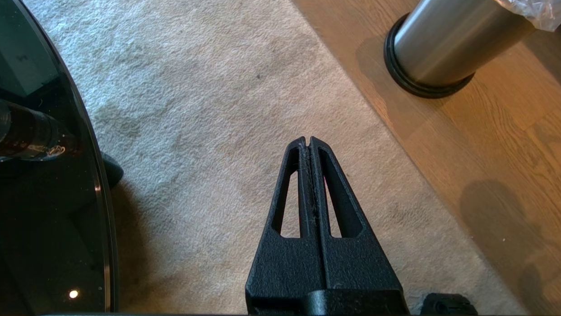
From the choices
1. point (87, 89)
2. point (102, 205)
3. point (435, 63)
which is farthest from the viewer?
point (87, 89)

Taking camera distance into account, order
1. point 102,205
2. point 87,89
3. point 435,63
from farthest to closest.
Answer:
point 87,89, point 435,63, point 102,205

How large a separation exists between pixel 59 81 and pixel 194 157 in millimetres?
431

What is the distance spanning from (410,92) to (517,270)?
1.537ft

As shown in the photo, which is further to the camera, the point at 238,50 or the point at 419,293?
the point at 238,50

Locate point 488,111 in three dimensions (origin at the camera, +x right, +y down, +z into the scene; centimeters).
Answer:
(50.9, -11.4, 71.3)

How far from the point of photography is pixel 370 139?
69.4cm

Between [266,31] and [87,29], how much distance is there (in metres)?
0.45

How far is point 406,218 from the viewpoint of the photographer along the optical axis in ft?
2.17

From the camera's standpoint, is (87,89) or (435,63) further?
(87,89)

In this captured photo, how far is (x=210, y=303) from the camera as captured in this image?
628 millimetres

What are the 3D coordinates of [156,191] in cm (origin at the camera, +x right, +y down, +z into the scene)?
(-28.2, 7.7, 67.0)

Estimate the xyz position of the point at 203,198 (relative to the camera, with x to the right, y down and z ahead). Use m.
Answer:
(-0.174, 0.093, 0.667)

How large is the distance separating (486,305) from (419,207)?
25.0 centimetres

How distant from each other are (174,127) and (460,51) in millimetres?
621

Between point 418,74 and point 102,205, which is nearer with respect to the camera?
point 102,205

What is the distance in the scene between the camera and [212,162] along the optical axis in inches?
26.83

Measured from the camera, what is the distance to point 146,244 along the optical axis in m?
0.65

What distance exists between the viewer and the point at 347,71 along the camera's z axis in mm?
728

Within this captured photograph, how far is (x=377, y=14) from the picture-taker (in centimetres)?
75.9

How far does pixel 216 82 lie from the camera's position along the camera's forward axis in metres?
0.72

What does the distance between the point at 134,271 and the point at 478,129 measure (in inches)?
33.95

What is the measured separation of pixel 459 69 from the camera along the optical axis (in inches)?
24.09
